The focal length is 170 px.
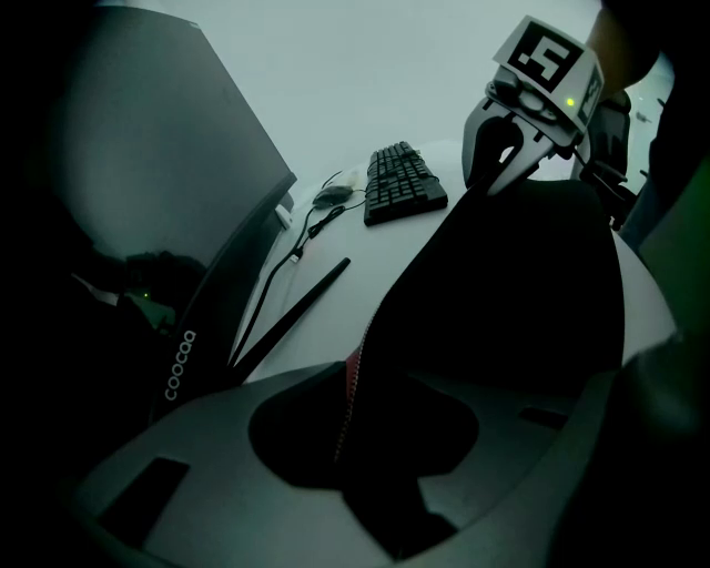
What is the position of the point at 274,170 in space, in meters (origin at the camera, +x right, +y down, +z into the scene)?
(-0.124, -0.166, 0.205)

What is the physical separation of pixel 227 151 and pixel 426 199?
10.44 inches

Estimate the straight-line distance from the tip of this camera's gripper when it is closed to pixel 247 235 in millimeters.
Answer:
157

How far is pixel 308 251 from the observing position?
29.3 cm

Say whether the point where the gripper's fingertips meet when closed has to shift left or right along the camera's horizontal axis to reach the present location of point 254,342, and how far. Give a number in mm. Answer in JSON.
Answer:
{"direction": "left", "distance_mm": 151}

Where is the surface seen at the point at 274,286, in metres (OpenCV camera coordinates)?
(-0.141, 0.008, 0.265)

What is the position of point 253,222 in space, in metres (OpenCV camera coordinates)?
(-0.110, -0.063, 0.154)

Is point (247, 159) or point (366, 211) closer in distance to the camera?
point (247, 159)

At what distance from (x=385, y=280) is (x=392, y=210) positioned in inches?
4.99

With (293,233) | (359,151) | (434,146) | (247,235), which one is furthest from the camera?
(359,151)

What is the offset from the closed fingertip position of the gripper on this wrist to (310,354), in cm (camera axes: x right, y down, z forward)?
(-5.9, 2.3, 5.5)

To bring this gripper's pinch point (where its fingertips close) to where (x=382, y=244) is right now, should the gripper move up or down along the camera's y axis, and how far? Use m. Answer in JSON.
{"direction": "up", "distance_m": 0.107}

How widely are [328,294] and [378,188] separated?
0.759ft

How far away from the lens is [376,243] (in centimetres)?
23.7

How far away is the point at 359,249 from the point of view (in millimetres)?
243

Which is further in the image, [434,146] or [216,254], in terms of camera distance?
[434,146]

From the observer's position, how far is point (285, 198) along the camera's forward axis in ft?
1.392

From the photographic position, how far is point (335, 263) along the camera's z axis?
24.3cm

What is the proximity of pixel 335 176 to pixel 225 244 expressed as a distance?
54.9 cm

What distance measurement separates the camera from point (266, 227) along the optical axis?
12.91 inches

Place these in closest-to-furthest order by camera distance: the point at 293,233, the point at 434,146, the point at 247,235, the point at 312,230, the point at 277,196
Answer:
the point at 247,235 < the point at 277,196 < the point at 312,230 < the point at 293,233 < the point at 434,146

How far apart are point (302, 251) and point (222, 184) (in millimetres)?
180

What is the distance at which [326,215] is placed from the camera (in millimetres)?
358

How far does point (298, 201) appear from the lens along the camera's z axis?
0.514 metres

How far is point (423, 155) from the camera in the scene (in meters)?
0.413

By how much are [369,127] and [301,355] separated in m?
0.696
